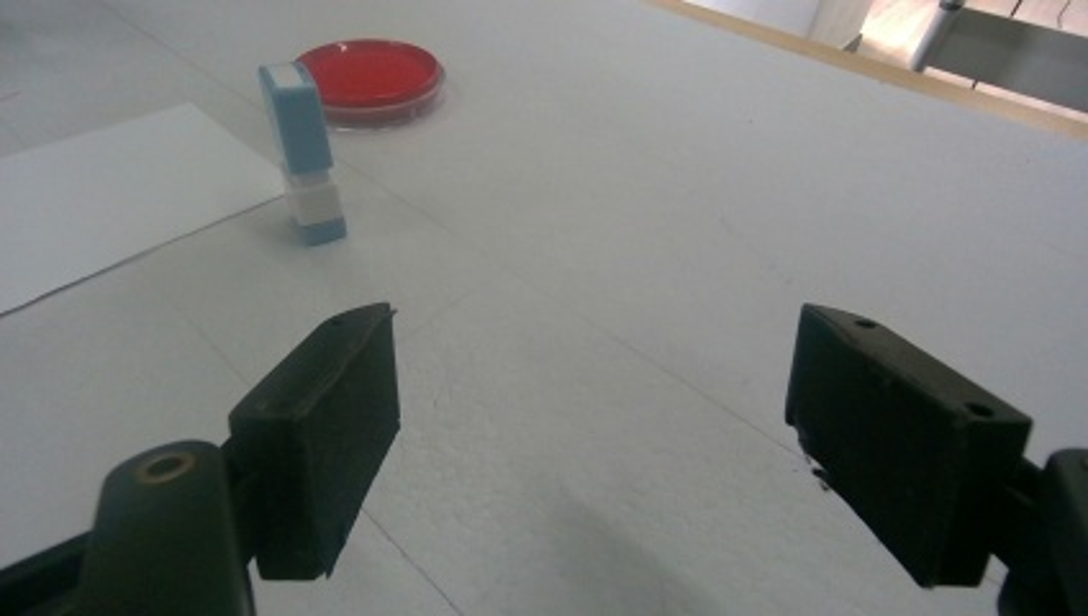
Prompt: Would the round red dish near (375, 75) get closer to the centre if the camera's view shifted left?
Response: yes

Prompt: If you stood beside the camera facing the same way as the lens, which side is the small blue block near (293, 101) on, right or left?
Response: left

